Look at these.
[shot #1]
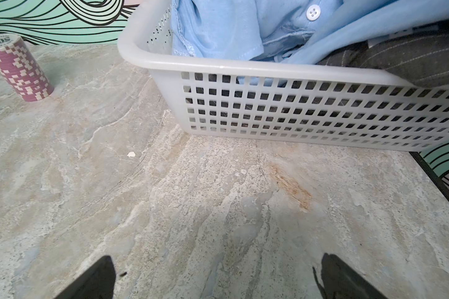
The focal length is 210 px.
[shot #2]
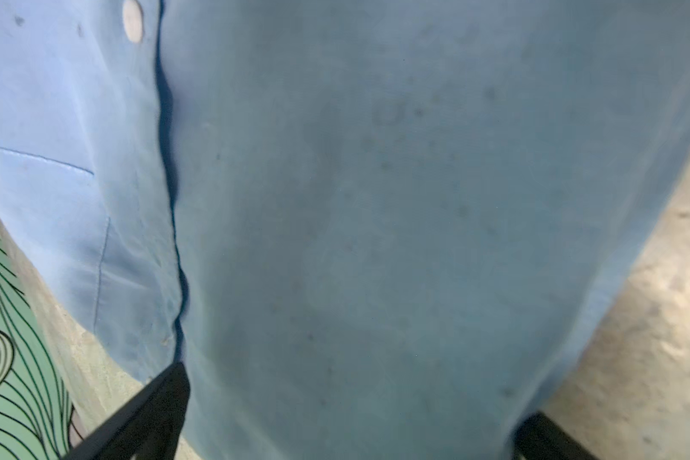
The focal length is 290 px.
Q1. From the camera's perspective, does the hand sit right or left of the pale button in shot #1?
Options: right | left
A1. left

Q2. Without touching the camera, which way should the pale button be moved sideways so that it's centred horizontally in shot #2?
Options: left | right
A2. right

